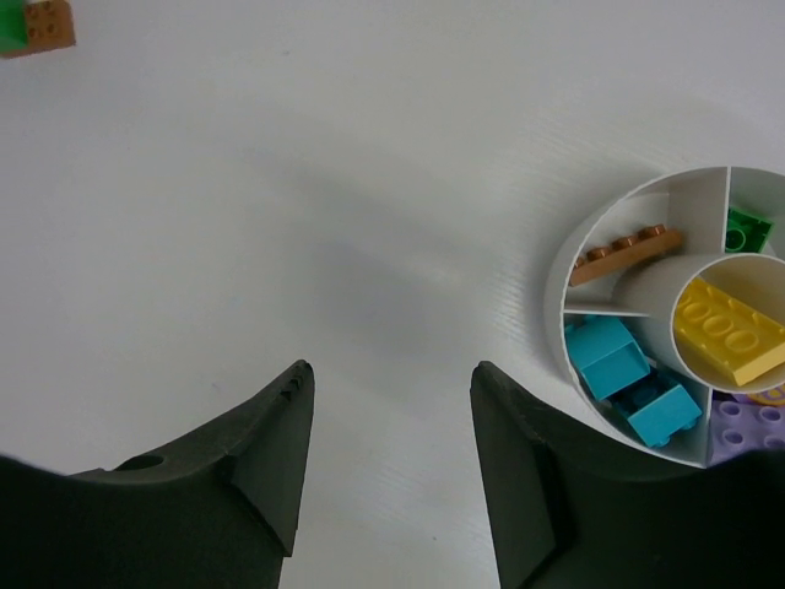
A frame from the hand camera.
> For 'the gripper does not have the green cube at 748,232 on its ___ side' to be accurate in the camera view, which word goes in the blank, right or left? Answer in JSON.
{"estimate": "left"}
> If the image gets a direction arrow showing which way the yellow brick at 742,342 must move to reach the gripper, does it point left or right? Answer in JSON.
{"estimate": "left"}
> If a scanner read this picture from top to bottom, which of the green cube at 748,232 or the yellow brick at 742,342 would get scanned last? Answer in JSON.
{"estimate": "the yellow brick"}
> Which way should the camera pan to bring the purple square brick at 742,428 to the middle of the frame: left or right? Answer in JSON.
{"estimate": "right"}
> After a pan to centre the purple square brick at 742,428 that stops halfway, on which side of centre does the purple square brick at 742,428 remain, left or right? Answer in JSON.
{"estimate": "right"}
